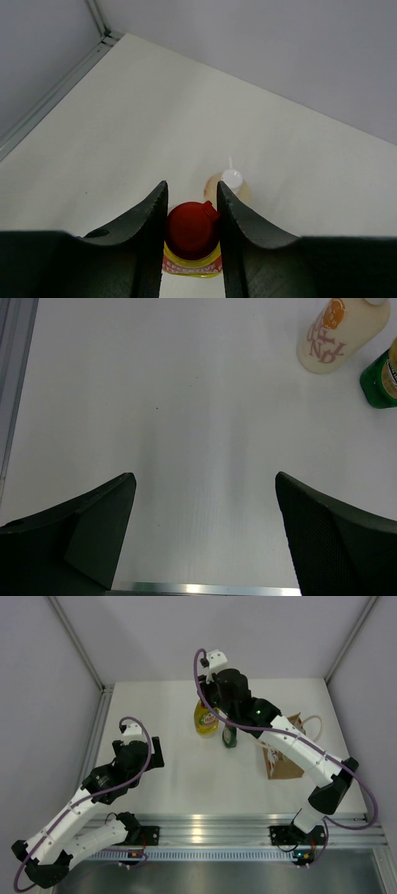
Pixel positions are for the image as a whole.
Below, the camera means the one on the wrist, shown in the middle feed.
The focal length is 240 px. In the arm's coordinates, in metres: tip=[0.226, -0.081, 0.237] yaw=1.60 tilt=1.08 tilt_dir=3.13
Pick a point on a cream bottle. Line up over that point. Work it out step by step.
Cream bottle: pixel (338, 335)
Going straight down, the gripper lands at: (195, 490)
Offset right in the picture ≈ 0.185 m
Offset up in the picture ≈ 0.196 m
Picture right, in the arm's axes = (cos(yaw), sin(yaw)) = (cos(1.60), sin(1.60)) = (-0.029, 1.000)
Picture up, in the arm's axes = (-sin(yaw), cos(yaw)) = (-1.000, -0.029)
Move = offset right * picture right + offset up * picture up = 0.185 * (-0.029, 1.000) + 0.196 * (-1.000, -0.029) = (-0.201, 0.179) m
Target = tip + move = (0.226, -0.081) + (-0.201, 0.179) = (0.025, 0.098) m
Length of the move = sqrt((-0.201)^2 + 0.179^2) = 0.269 m
Lined up already (within 0.02 m)? 0.269 >= 0.02, so no
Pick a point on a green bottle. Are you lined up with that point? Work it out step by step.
Green bottle: pixel (379, 379)
Going straight down, the gripper lands at: (195, 490)
Offset right in the picture ≈ 0.282 m
Offset up in the picture ≈ 0.164 m
Picture right, in the arm's axes = (cos(yaw), sin(yaw)) = (cos(1.60), sin(1.60)) = (-0.029, 1.000)
Picture up, in the arm's axes = (-sin(yaw), cos(yaw)) = (-1.000, -0.029)
Move = offset right * picture right + offset up * picture up = 0.282 * (-0.029, 1.000) + 0.164 * (-1.000, -0.029) = (-0.172, 0.277) m
Target = tip + move = (0.226, -0.081) + (-0.172, 0.277) = (0.054, 0.196) m
Length of the move = sqrt((-0.172)^2 + 0.277^2) = 0.326 m
Lined up (within 0.02 m)? 0.326 >= 0.02, so no
